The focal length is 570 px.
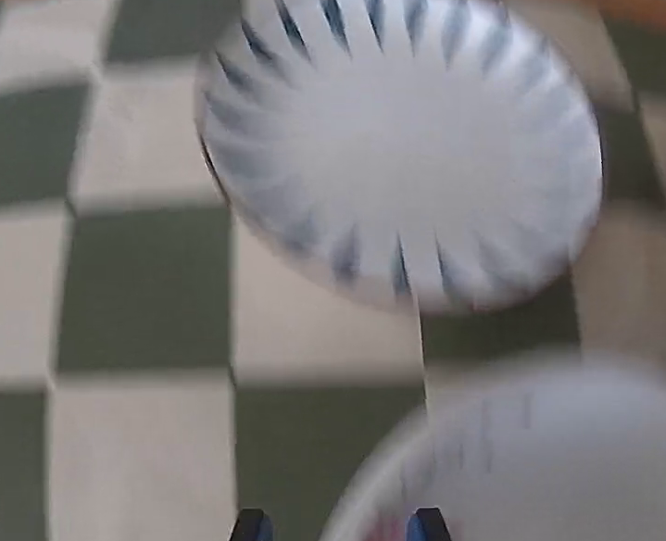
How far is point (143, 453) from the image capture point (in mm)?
201

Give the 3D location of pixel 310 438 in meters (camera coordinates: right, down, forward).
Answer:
(-0.009, 0.064, 0.209)

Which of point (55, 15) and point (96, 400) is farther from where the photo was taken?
point (55, 15)

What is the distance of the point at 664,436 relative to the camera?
0.18 meters

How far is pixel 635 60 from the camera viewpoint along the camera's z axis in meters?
0.31

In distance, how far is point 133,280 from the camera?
0.747ft

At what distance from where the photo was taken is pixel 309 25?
0.914 feet

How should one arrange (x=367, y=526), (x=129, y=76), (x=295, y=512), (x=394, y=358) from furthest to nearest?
1. (x=129, y=76)
2. (x=394, y=358)
3. (x=295, y=512)
4. (x=367, y=526)

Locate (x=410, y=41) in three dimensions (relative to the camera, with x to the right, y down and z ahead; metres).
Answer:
(0.041, -0.126, 0.289)

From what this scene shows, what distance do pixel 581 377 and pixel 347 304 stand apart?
3.81 inches

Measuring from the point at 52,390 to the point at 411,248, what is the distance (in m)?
0.16

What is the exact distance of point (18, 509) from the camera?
18.6 centimetres

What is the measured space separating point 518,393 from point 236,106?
0.18 m

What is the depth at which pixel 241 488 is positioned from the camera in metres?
0.20

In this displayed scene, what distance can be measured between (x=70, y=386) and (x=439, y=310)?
0.15m

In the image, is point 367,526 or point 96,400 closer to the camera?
point 367,526

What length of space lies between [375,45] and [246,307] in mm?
160

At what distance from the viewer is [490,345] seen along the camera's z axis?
0.23 m

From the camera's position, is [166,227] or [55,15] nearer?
[166,227]

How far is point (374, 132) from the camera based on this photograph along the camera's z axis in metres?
0.27

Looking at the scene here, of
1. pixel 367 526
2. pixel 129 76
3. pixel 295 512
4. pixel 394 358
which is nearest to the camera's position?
pixel 367 526

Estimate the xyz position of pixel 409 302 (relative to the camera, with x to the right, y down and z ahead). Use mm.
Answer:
(32, 13, 233)

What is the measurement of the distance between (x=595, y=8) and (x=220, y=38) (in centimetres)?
24.4
